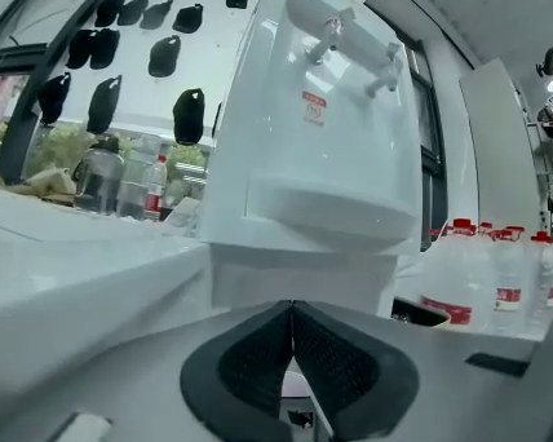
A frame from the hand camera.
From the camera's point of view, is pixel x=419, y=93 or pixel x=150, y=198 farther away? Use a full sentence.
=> Between pixel x=419, y=93 and pixel x=150, y=198, the one that lies farther from the camera is pixel x=419, y=93.
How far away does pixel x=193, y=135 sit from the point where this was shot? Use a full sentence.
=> The photo places pixel x=193, y=135 at a depth of 72.9 cm.
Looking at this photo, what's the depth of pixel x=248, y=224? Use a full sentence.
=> The range from the camera to pixel x=248, y=224 is 14.8 cm.
